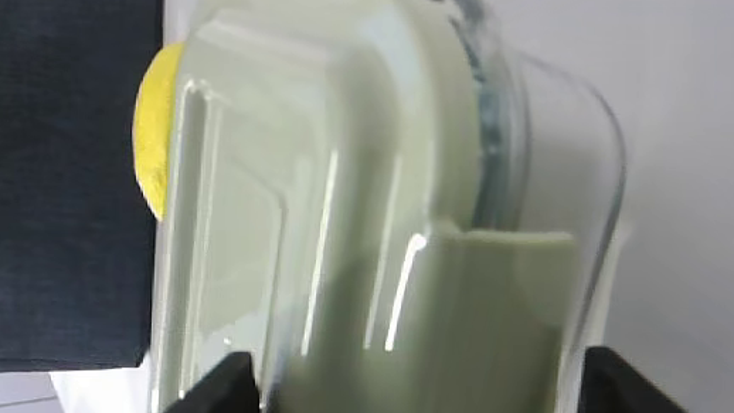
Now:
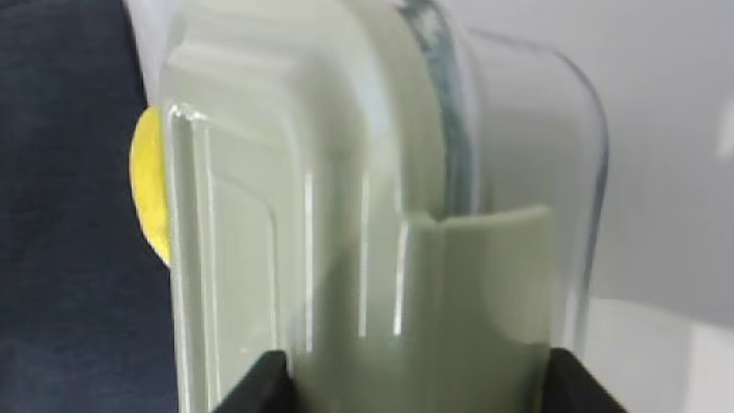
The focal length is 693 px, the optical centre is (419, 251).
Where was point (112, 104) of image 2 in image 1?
[127, 30]
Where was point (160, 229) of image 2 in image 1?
[154, 170]
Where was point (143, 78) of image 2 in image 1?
[164, 16]
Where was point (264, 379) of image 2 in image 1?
on the gripper
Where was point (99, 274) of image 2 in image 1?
[74, 201]
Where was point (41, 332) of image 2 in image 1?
[0, 247]
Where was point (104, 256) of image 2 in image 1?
[83, 183]
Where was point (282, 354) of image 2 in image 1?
moved
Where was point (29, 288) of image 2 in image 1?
out of view
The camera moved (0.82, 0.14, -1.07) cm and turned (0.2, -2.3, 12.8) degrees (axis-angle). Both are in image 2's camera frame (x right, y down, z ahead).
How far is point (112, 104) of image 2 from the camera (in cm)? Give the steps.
Match in image 1: (127, 30)
Lens distortion: small
Without the rotation = (127, 30) rotated by (-0.2, 2.3, -12.8) degrees = (119, 102)
Disparity in x = 119 − 112 = 7 px, too small to triangulate
Depth ≈ 36.2 cm
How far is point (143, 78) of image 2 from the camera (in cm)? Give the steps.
Match in image 1: (164, 16)
Lens distortion: small
Without the rotation = (164, 16) rotated by (-0.2, 2.3, -12.8) degrees = (151, 80)
Disparity in x = 151 − 143 = 8 px, too small to triangulate
Depth ≈ 37.2 cm
